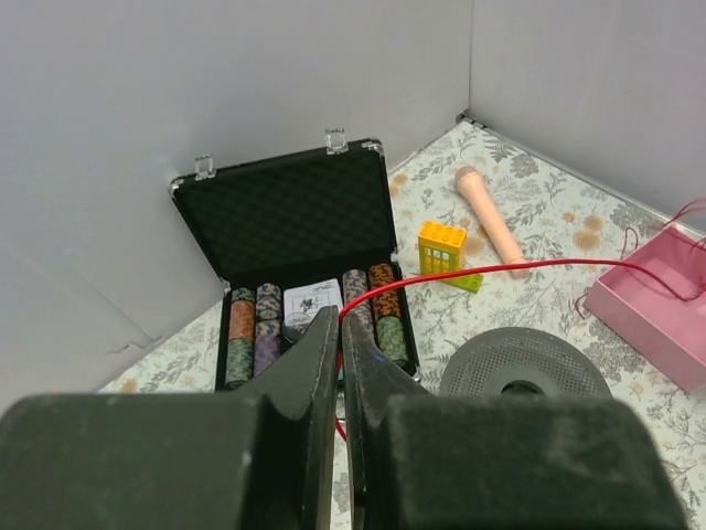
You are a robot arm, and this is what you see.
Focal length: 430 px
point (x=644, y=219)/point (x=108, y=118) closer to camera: point (x=108, y=118)
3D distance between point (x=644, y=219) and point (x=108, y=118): 80.4 cm
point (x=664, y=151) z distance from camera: 67.4 cm
